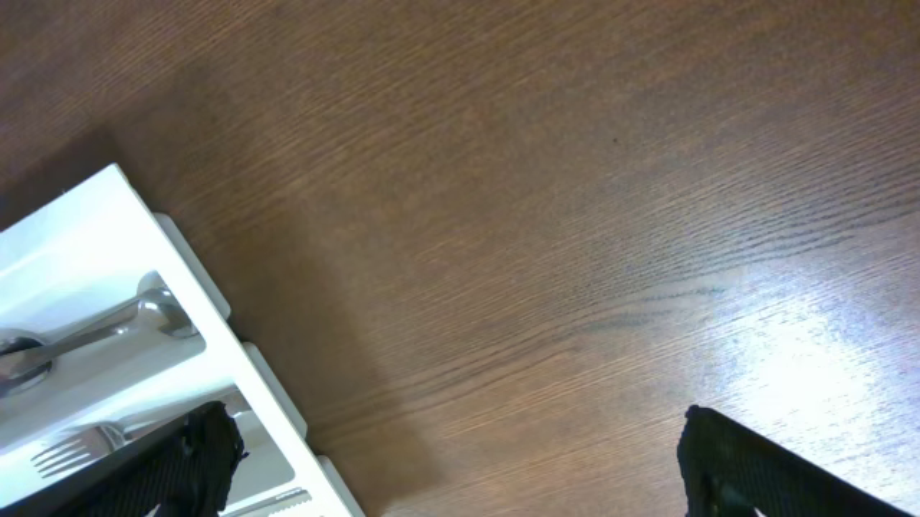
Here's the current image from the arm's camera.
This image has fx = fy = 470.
Input: How far is the fingertip position from the fork at pixel [88, 445]?
(A) 0.274 metres (B) 0.109 metres (C) 0.435 metres (D) 0.172 metres
Output: C
Input: Left or right of the gripper: the spoon?
(A) right (B) left
Output: B
Input: Give the along-axis distance from the fingertip plane to the spoon.
(A) 0.222 metres (B) 0.406 metres
Output: A
